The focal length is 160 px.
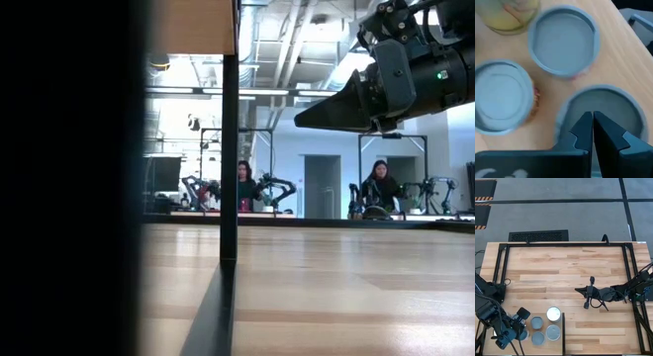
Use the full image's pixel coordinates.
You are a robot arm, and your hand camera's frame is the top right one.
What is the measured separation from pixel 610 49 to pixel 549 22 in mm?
68

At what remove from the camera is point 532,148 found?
0.159m

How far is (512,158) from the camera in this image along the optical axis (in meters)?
0.036

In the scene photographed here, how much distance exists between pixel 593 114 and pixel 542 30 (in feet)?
0.310

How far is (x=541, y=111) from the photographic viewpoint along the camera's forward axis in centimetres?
16.3

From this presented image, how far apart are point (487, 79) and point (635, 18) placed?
1.175 m

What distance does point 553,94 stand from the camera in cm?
16.4

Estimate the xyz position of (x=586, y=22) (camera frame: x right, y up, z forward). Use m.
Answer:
(0.021, 0.061, 0.147)

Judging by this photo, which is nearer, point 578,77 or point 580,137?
point 580,137

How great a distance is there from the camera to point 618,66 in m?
0.163

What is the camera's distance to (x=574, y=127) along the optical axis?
0.261ft

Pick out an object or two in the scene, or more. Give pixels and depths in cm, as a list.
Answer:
- shelf [630,69]: 16.2 cm
- cans [563,42]: 14.8 cm

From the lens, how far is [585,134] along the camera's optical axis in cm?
7.0

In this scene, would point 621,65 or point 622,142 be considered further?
point 621,65

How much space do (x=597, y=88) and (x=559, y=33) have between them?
63mm

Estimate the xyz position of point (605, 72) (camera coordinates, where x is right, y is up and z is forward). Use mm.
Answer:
(44, 17, 163)

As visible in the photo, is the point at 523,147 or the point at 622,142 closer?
the point at 622,142

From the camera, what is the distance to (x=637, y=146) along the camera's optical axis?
0.058 m
